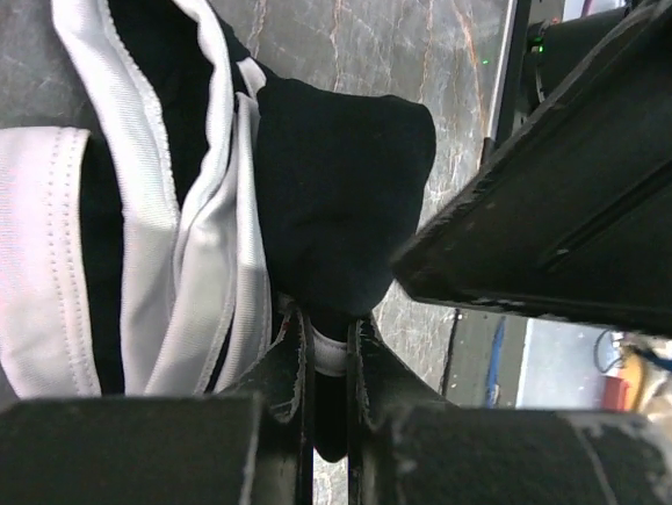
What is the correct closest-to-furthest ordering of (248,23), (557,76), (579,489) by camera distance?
(579,489)
(248,23)
(557,76)

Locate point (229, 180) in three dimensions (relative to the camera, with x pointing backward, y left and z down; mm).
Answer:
(-124, 29, -20)

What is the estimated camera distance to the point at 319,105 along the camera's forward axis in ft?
0.416

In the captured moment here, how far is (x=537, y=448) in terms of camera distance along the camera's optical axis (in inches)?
1.23

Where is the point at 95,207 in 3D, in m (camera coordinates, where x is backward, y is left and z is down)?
(-0.108, 0.057, -0.011)

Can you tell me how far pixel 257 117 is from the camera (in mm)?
133

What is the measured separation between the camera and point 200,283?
115mm

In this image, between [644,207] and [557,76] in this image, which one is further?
[557,76]

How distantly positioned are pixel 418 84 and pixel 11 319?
195mm

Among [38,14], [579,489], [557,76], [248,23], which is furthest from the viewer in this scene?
[557,76]

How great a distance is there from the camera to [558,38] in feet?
0.978

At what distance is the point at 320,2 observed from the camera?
17.0 cm

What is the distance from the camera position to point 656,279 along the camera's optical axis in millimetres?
82

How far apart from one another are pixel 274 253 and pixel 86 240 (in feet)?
0.150

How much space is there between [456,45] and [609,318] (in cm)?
21.3

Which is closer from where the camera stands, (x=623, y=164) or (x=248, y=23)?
(x=623, y=164)

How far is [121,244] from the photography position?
113 millimetres

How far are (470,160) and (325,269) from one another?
18.2 cm

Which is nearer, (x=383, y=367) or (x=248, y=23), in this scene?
(x=383, y=367)

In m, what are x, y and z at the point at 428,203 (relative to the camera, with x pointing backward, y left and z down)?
(-0.239, -0.049, -0.026)

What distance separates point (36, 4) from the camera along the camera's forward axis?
102 mm

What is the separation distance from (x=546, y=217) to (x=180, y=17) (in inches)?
4.12

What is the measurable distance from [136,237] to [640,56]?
4.32 inches
